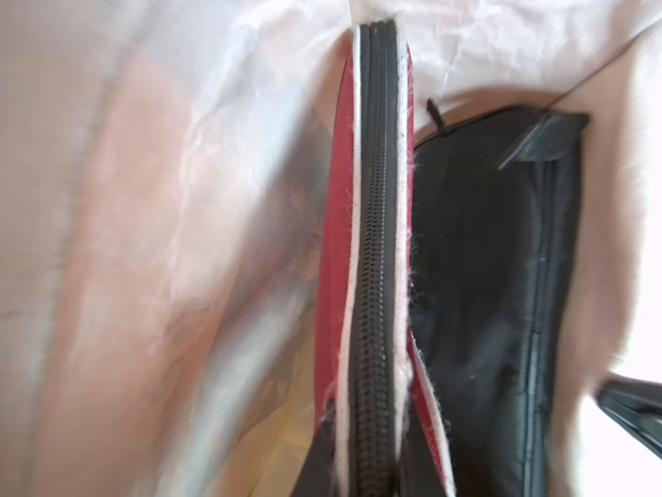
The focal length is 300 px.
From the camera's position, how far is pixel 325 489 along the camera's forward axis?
0.054 meters

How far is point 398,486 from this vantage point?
5.9 cm

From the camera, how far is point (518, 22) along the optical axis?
0.107 meters

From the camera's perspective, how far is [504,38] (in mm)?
115

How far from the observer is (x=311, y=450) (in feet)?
0.204

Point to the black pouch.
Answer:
[489, 281]

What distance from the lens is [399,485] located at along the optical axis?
0.058 meters
